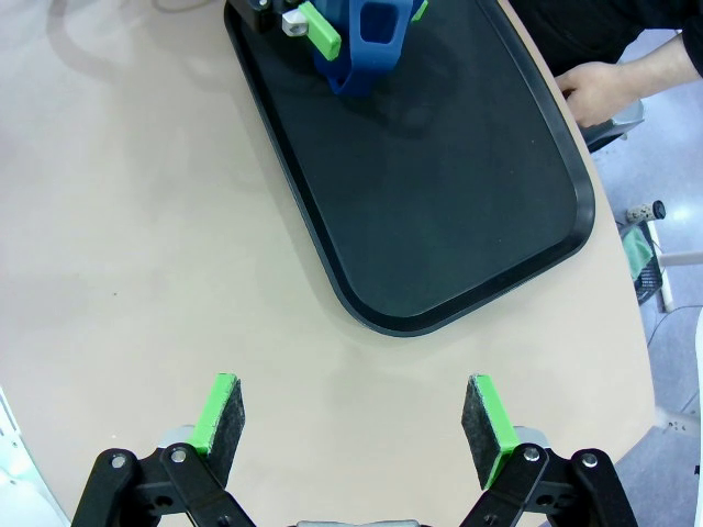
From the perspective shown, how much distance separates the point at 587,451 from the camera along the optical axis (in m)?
0.082

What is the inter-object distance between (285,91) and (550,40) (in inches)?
13.60

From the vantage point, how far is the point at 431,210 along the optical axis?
1.001ft

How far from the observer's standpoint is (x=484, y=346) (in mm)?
312

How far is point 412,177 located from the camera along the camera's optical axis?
30.4cm

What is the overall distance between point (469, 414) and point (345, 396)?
179 mm

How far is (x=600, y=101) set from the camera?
376mm

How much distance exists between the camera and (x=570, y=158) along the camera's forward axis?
0.332 metres

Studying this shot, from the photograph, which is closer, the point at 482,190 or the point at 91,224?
the point at 91,224

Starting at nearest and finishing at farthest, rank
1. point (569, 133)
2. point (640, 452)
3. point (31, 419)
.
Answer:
point (31, 419) < point (569, 133) < point (640, 452)

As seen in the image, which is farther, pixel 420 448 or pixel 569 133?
pixel 569 133

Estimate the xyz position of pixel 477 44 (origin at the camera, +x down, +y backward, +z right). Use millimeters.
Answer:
(-220, -324, 120)

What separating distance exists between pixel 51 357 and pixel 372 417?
0.866 feet

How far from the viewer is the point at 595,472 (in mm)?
74

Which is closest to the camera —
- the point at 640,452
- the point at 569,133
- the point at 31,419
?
the point at 31,419

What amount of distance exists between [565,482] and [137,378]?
11.08 inches

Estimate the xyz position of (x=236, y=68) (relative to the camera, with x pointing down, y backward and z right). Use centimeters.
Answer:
(-16.7, -28.4, -9.5)

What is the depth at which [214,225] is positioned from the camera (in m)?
0.276

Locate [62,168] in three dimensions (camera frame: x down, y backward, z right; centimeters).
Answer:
(-8.5, -25.3, -23.7)

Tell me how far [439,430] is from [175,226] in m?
0.261

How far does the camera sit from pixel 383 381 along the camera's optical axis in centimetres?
29.4

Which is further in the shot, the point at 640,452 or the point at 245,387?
the point at 640,452

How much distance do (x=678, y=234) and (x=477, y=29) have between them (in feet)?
6.162
